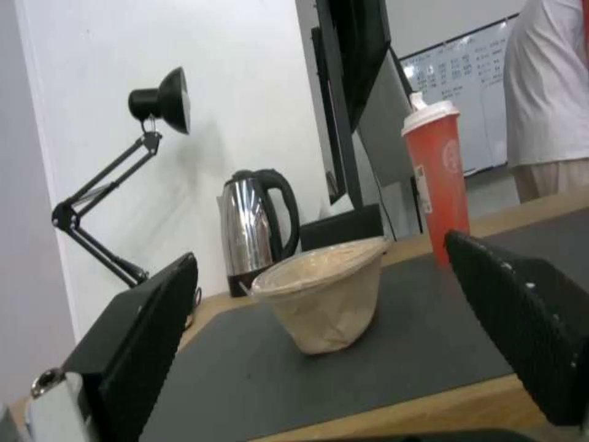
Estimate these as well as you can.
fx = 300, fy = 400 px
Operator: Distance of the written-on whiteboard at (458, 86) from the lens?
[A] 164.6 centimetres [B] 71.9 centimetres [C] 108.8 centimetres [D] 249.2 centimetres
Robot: [D] 249.2 centimetres
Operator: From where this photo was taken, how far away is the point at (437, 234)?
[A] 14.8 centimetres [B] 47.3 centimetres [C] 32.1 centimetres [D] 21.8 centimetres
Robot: [B] 47.3 centimetres
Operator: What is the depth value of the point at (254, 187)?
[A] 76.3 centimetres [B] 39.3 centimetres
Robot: [A] 76.3 centimetres
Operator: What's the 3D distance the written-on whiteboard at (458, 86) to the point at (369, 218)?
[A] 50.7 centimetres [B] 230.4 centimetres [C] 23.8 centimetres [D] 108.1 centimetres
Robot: [B] 230.4 centimetres
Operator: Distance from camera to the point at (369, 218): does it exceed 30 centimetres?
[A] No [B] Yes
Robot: [B] Yes
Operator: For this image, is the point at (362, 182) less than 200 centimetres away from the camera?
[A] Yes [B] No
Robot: [B] No
